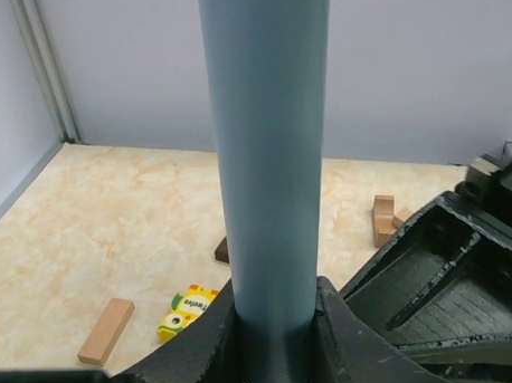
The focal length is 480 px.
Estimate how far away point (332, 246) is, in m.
0.594
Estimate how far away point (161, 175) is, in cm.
71.6
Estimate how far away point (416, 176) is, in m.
0.700
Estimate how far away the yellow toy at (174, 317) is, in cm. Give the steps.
Physical size ≈ 6.7 cm
Opposite edges: (158, 335), (203, 289)
Size in the image = √((203 - 158)² + (335 - 289)²) = 64 px
Distance = focal length · physical size / size in the image = 480 · 6.7 / 64 = 50.2 cm
